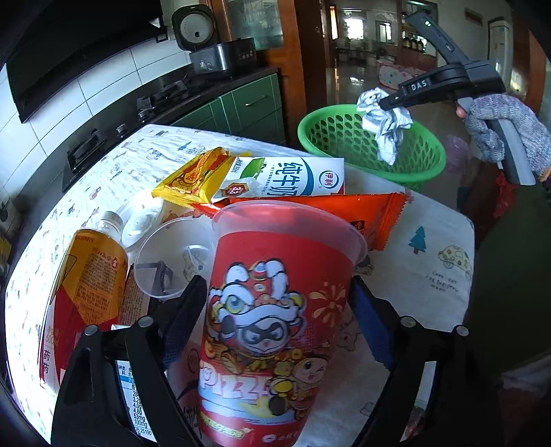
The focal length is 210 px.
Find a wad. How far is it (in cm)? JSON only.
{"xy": [384, 126], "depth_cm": 24.9}
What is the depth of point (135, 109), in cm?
84.0
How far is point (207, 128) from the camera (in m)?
0.767
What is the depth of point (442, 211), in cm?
17.4
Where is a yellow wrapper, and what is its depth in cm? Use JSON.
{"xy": [196, 175], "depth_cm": 21.1}
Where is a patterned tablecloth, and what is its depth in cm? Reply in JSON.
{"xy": [430, 261], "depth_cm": 14.5}
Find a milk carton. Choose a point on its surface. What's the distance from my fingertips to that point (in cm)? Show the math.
Where the fingertips would meet: at (276, 277), depth ≈ 13.1 cm
Milk carton: at (293, 179), depth ≈ 17.7 cm
Ahead = object depth − fingertip depth = 17.7 − 13.1 = 4.6 cm
Right of the fingertips ≈ 1.4 cm
Down from the fingertips ≈ -7.1 cm
Straight-line distance = √(ahead² + right² + down²) = √(4.6² + 1.4² + (-7.1)²) = 8.6 cm
